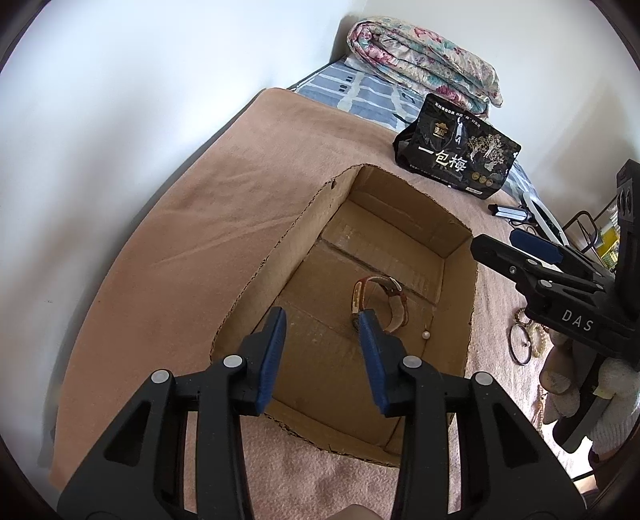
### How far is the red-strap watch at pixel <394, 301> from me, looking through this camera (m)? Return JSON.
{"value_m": 0.237}

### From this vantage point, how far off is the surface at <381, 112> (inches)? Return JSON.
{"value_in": 22.3}

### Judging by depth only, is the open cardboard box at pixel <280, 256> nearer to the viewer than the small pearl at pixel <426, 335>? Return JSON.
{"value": true}

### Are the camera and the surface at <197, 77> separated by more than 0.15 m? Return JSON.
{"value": true}

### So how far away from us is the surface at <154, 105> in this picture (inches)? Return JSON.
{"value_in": 7.3}

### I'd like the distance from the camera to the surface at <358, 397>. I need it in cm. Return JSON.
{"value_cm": 18.4}

